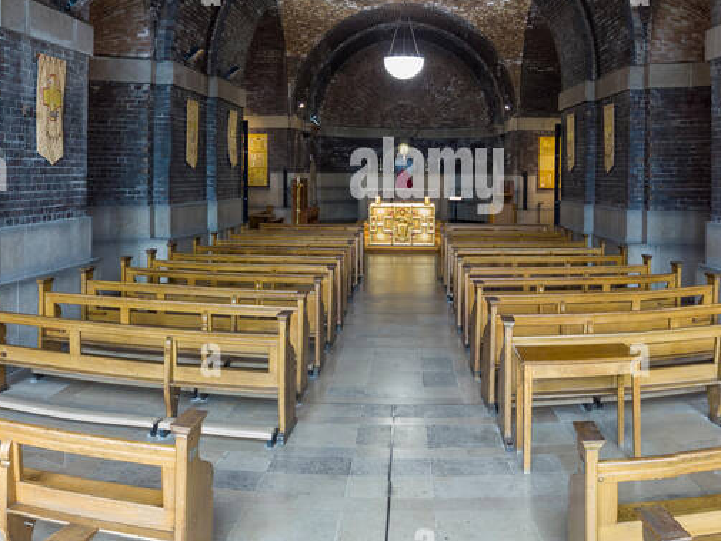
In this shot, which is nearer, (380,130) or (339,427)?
(339,427)

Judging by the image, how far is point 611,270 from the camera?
8.67 m

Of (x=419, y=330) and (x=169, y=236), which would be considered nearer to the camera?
(x=419, y=330)

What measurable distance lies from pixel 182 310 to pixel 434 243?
1419cm

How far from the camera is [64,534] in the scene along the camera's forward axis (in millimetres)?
2681

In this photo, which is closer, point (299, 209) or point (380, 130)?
point (299, 209)

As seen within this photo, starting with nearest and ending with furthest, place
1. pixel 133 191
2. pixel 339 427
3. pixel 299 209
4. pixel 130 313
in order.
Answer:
pixel 339 427, pixel 130 313, pixel 133 191, pixel 299 209

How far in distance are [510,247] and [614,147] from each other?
3275 mm

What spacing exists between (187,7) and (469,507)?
10.8 metres

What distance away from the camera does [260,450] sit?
5736 mm

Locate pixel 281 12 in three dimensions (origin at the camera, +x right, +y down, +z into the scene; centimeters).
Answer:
(-212, -736, 2178)

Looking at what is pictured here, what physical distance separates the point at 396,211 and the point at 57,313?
43.8 feet

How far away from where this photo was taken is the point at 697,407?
643 cm

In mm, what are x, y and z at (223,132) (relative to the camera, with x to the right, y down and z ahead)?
(-2606, -2746, 15260)

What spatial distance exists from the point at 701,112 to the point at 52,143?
9605mm

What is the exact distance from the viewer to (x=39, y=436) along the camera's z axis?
3.85 metres

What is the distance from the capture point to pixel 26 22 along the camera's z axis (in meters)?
8.43

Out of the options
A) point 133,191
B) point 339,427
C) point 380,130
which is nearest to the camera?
point 339,427

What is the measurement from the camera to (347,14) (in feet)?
75.5

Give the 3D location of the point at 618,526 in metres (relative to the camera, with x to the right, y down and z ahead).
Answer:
(1.20, 1.16, 3.46)

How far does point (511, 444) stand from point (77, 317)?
5.41 meters

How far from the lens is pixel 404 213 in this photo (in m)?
20.8

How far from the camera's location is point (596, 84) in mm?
13713
